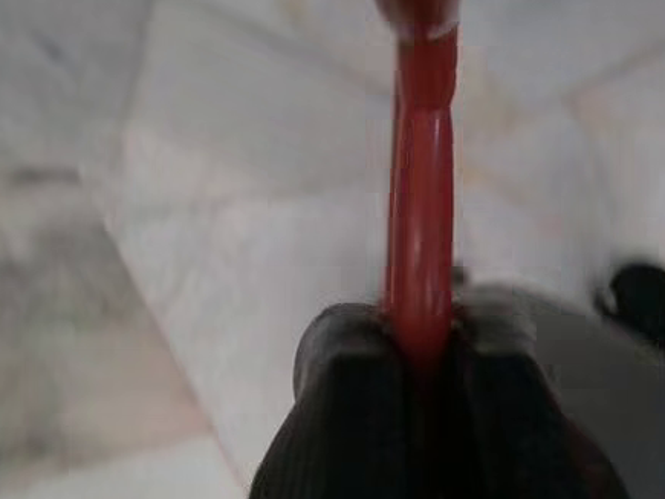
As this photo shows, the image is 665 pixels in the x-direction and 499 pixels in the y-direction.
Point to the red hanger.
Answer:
(419, 153)

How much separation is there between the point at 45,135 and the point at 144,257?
153 mm

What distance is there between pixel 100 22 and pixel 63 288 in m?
0.262

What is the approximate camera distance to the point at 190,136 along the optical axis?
0.622m

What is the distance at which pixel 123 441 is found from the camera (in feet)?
2.081

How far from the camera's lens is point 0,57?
0.634 m

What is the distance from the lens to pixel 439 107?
3.08 inches

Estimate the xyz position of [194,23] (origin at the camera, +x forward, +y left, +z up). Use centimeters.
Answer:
(62.0, 13.1, 21.5)

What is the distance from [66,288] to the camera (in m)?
0.634

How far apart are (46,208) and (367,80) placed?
340mm

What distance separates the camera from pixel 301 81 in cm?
61.5

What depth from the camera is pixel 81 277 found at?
24.90 inches

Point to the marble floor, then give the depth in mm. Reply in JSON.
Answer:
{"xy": [61, 199], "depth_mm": 632}

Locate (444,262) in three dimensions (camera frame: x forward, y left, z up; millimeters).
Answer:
(79, -14, -2)

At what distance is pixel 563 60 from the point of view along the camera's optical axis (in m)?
0.603

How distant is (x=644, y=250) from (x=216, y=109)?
0.446m
